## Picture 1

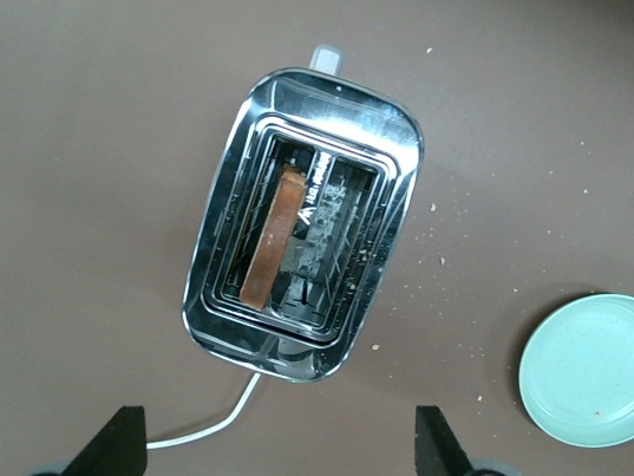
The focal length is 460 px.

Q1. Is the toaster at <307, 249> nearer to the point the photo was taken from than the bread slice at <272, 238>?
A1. Nope

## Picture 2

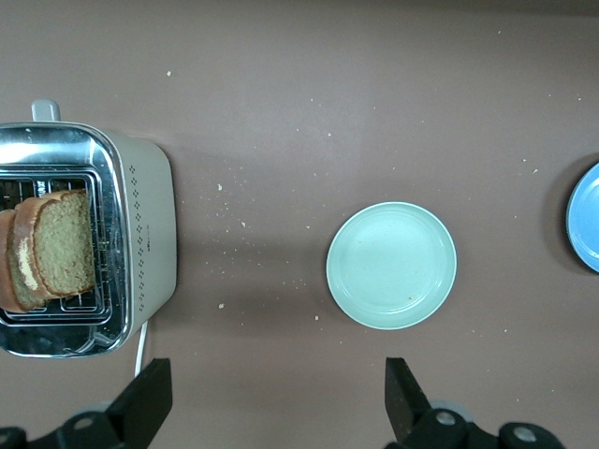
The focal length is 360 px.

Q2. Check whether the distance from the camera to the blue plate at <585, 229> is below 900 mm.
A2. Yep

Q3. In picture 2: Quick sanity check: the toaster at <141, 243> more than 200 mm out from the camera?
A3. Yep

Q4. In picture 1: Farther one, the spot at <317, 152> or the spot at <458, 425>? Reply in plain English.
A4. The spot at <458, 425> is deeper.

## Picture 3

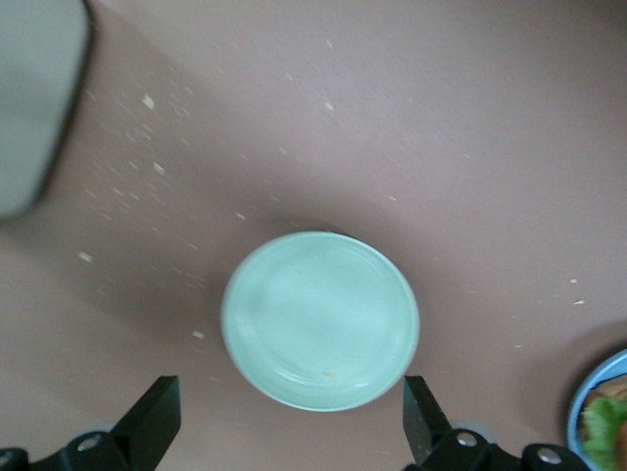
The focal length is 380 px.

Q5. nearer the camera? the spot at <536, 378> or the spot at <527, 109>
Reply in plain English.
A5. The spot at <527, 109> is nearer the lens.

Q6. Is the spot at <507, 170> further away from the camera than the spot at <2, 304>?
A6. Nope

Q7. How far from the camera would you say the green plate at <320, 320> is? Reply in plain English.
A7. 409 mm, roughly.

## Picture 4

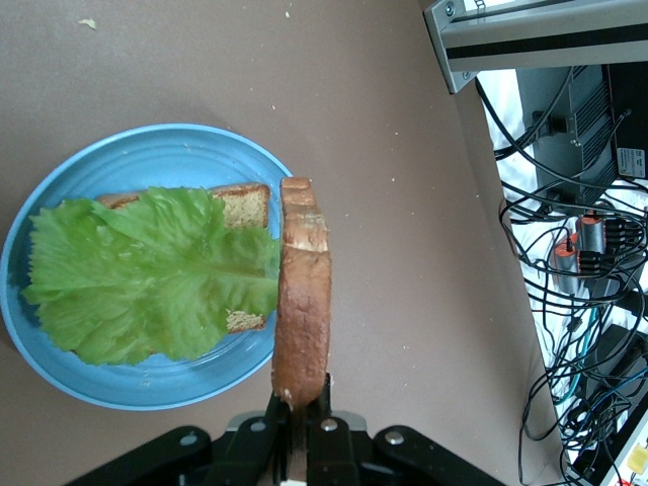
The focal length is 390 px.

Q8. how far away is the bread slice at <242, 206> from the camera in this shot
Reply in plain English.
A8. 269 mm.

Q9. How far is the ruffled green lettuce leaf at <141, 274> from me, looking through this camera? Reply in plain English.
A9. Close to 228 mm.

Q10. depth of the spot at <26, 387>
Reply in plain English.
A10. Looks like 251 mm.

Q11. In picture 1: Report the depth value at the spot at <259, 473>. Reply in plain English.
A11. About 599 mm from the camera.

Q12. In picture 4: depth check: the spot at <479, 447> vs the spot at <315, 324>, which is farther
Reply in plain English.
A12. Looks like the spot at <479, 447>.

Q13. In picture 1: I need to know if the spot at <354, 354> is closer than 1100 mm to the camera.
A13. Yep

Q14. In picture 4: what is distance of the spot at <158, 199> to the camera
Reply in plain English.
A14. Somewhere near 218 mm.

